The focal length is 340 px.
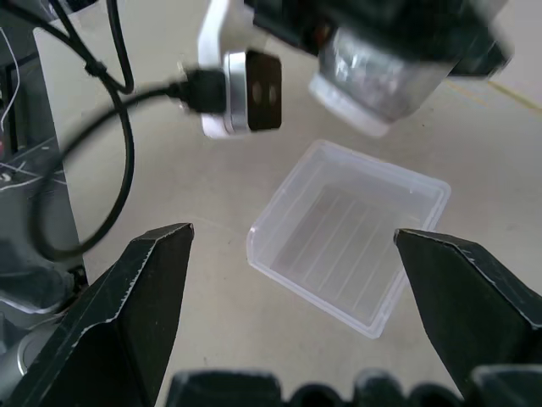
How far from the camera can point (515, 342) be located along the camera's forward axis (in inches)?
2.39

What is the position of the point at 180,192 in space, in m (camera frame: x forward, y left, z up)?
(0.304, 0.079, 0.009)

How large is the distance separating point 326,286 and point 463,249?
16.6 cm

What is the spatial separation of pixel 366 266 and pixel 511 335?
17.6cm

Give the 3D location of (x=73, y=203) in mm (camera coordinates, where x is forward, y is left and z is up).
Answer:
(322, 189, -1)

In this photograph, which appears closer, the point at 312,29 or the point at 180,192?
the point at 312,29

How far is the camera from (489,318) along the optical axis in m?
0.066

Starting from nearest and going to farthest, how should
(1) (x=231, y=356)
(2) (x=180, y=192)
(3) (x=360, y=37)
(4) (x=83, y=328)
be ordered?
(4) (x=83, y=328) < (3) (x=360, y=37) < (1) (x=231, y=356) < (2) (x=180, y=192)

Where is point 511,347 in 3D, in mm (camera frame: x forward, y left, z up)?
(62, -46, -27)

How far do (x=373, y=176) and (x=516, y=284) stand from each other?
0.209 m

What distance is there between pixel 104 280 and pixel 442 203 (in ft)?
0.783

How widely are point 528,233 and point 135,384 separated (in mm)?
254

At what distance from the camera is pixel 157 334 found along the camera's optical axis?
74mm

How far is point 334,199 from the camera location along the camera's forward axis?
267mm

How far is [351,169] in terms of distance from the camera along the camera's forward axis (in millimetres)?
275

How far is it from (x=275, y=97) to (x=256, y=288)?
0.451 ft

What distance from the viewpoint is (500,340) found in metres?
0.064

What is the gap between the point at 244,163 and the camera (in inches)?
11.99

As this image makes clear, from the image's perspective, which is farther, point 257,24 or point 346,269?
point 346,269

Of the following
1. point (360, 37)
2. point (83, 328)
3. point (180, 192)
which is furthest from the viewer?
point (180, 192)

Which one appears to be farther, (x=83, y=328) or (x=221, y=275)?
(x=221, y=275)

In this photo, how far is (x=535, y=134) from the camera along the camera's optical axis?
25.7cm

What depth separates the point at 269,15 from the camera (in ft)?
0.479
